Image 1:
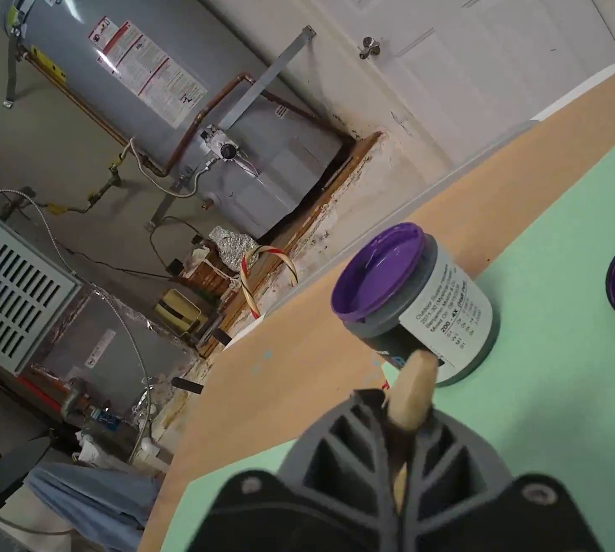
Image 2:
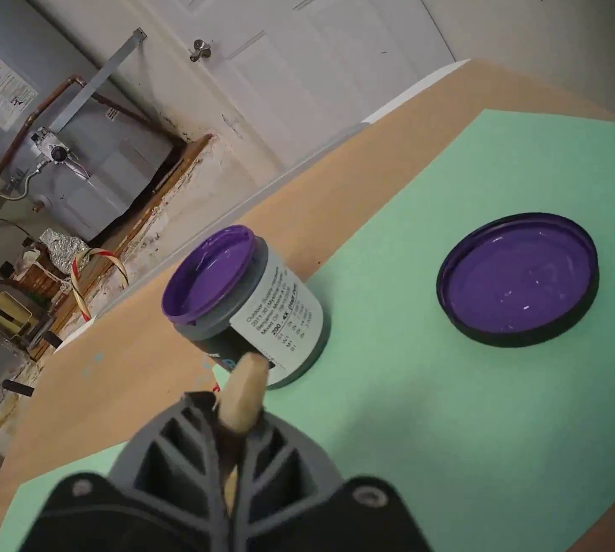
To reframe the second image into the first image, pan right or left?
Left
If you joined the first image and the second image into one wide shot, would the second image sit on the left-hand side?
No
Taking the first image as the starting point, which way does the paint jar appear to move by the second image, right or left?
Left
